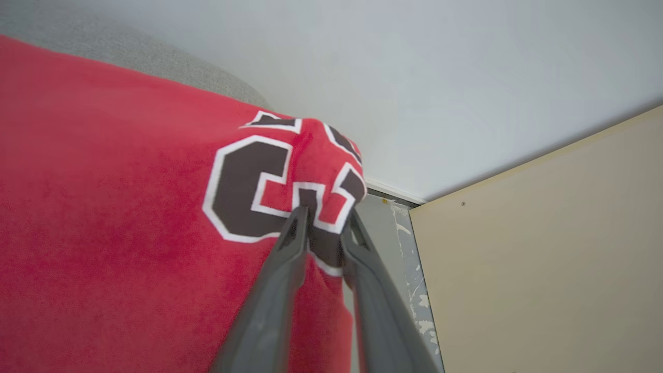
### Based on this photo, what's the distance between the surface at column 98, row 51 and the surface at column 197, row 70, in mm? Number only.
85

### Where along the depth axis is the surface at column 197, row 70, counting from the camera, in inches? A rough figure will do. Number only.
11

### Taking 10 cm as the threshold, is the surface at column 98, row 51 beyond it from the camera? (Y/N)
Y

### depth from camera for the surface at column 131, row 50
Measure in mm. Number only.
227

